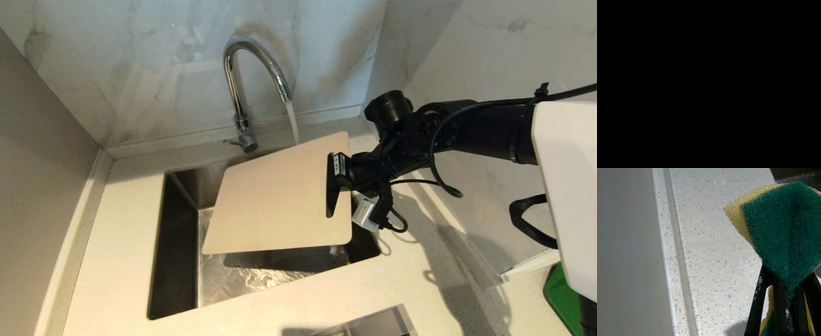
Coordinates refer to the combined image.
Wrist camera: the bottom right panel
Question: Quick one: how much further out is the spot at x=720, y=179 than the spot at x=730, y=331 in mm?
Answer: approx. 132 millimeters

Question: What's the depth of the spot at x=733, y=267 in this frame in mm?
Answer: approx. 344 millimeters

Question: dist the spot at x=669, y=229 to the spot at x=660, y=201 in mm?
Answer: approx. 58 millimeters

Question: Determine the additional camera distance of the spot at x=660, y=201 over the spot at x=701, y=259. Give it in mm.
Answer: approx. 62 millimeters

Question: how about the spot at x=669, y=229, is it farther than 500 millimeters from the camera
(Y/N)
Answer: N

